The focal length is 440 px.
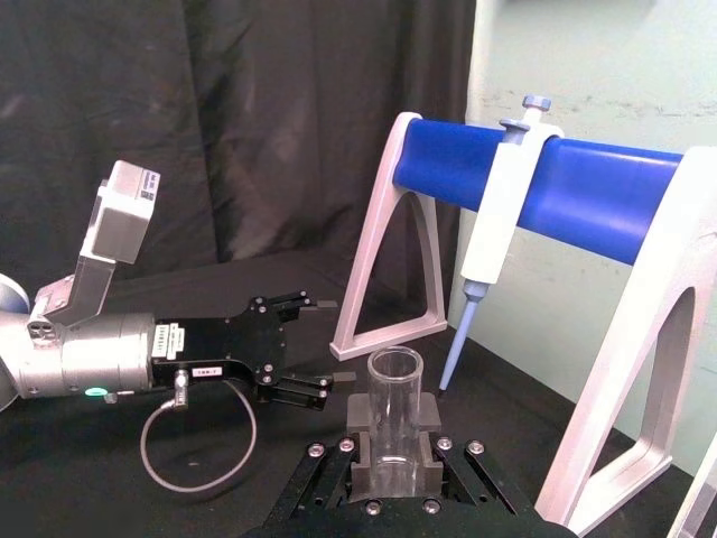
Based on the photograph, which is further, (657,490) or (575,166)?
(657,490)

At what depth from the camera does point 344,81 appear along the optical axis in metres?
0.748

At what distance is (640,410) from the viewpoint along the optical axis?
0.699 m

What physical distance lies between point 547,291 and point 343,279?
376mm

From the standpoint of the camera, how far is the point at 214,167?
708mm

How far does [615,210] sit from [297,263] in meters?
0.564

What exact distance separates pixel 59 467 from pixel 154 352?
6.02 inches

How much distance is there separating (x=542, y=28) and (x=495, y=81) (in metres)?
0.113

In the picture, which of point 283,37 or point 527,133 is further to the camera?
point 283,37

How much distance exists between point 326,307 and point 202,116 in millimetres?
437

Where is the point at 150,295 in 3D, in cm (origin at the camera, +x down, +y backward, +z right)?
(3.8, -65.2, -30.7)

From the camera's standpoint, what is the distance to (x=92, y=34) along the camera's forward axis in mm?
560

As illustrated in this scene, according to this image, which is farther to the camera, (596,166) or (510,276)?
(510,276)

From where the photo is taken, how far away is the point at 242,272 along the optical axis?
73.0 cm

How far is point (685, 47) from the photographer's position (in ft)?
1.855

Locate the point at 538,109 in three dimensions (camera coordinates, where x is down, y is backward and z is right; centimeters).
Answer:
(-11.3, -30.7, 12.7)

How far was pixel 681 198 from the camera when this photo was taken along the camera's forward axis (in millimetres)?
241

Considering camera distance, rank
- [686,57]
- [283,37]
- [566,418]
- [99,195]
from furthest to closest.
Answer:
[283,37], [686,57], [566,418], [99,195]

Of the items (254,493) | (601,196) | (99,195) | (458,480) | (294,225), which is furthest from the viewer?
(294,225)

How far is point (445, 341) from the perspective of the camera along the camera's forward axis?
22.29 inches

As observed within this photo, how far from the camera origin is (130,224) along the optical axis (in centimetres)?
22.8

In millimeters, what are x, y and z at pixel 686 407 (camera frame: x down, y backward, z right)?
(201, -640, 481)

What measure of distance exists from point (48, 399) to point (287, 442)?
0.811 feet
